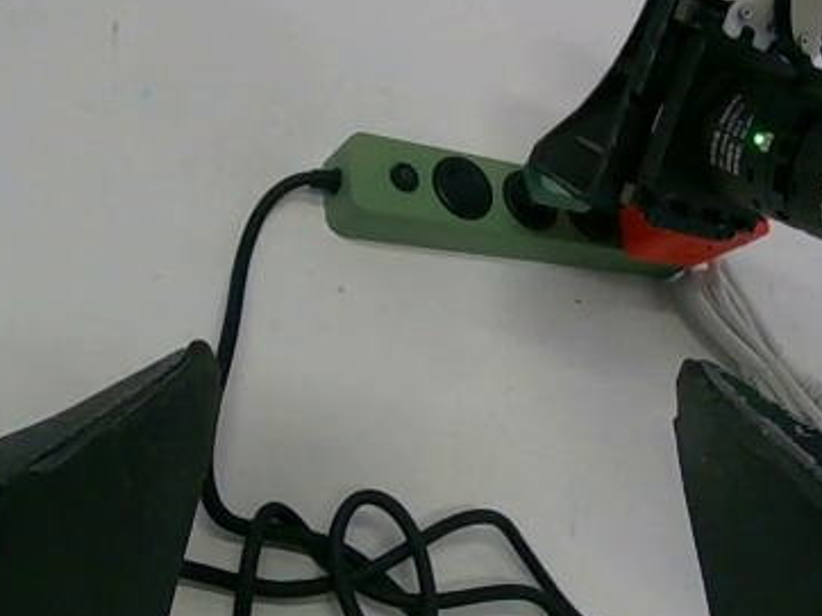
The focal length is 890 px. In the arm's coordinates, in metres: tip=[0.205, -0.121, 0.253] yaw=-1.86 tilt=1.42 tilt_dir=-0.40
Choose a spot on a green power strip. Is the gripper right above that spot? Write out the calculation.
Green power strip: pixel (425, 196)
Spot straight below the gripper: (82, 575)
Offset right in the image ~ 0.117 m
Offset up in the image ~ 0.191 m
Image right, in the arm's axes = (cos(yaw), sin(yaw)) = (cos(-1.86), sin(-1.86)) = (-0.285, -0.958)
Image up, in the arm's axes = (-sin(yaw), cos(yaw)) = (0.958, -0.285)
Move = offset right * image right + offset up * image up = 0.117 * (-0.285, -0.958) + 0.191 * (0.958, -0.285) = (0.150, -0.167) m
New position = tip + move = (0.205, -0.121) + (0.150, -0.167) = (0.355, -0.288) m
Distance to move = sqrt(0.150**2 + (-0.167)**2) = 0.224 m
Lined up (within 0.02 m)? 0.224 >= 0.02, so no
